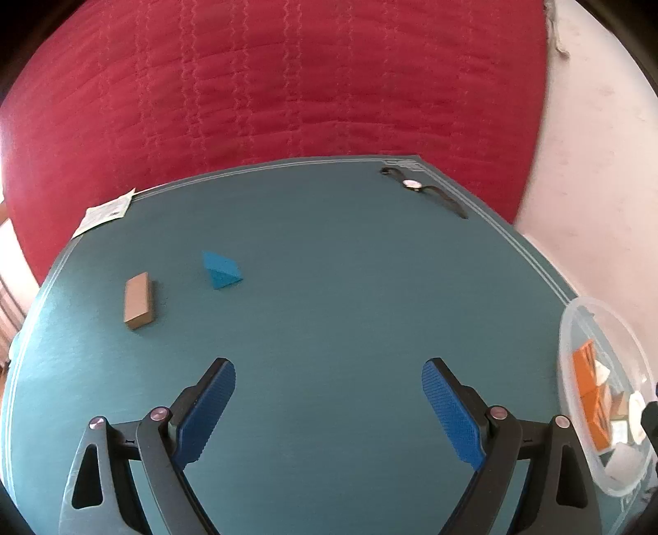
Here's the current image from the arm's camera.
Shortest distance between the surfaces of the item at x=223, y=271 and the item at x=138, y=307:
6.2 centimeters
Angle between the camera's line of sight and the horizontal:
42 deg
